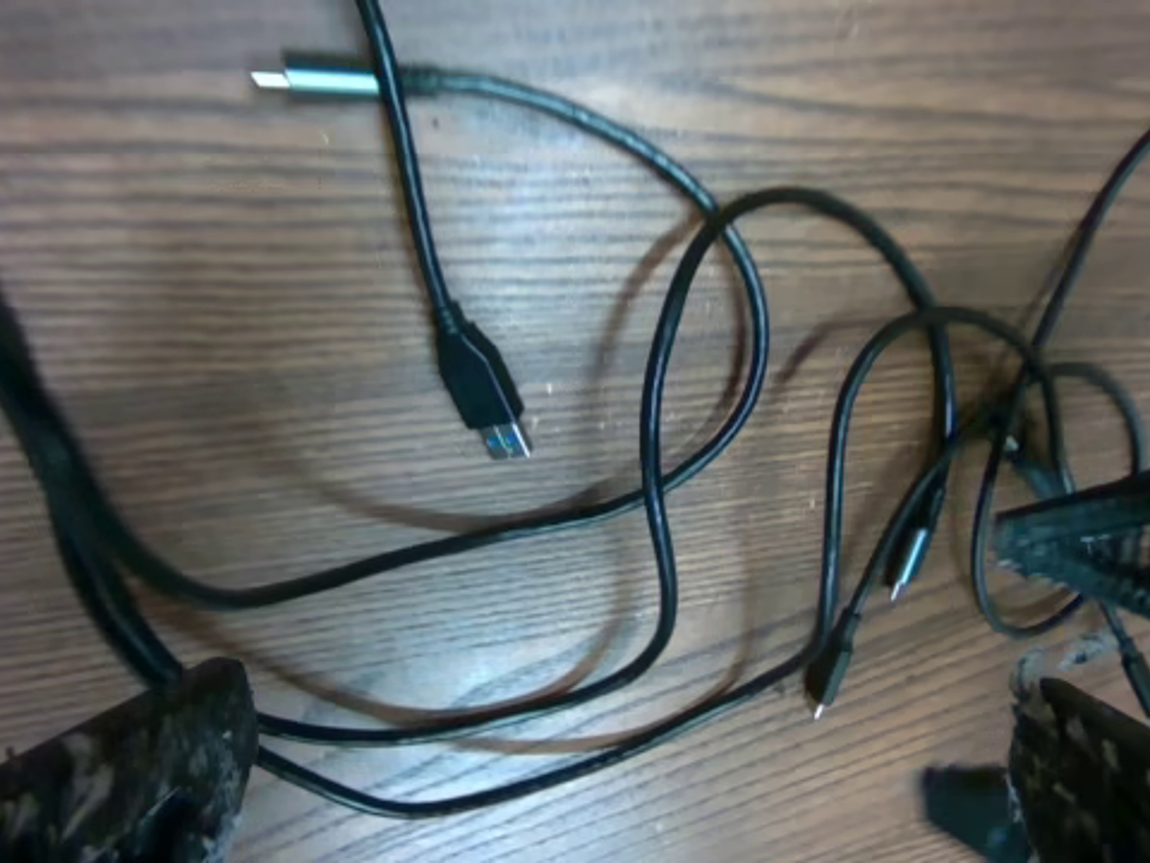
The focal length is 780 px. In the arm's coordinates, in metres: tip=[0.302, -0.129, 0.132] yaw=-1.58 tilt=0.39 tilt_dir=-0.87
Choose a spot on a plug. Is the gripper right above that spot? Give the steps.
Plug: at (475, 372)
Spot straight below the gripper: (497, 455)
Error right in the image ≈ -0.006 m
Error up in the image ≈ 0.025 m
Image right, in the arm's axes = (cos(yaw), sin(yaw)) = (cos(-1.58), sin(-1.58)) = (-0.009, -1.000)
Image up, in the arm's axes = (-sin(yaw), cos(yaw)) = (1.000, -0.009)
Move = error right × image right + error up × image up = -0.006 × (-0.009, -1.000) + 0.025 × (1.000, -0.009) = (0.025, 0.006) m
Target = tip + move = (0.302, -0.129) + (0.025, 0.006) = (0.327, -0.123) m
Distance to move = √(0.025² + 0.006²) = 0.026 m
Lined up (within 0.02 m)? 0.026 ≥ 0.02, so no
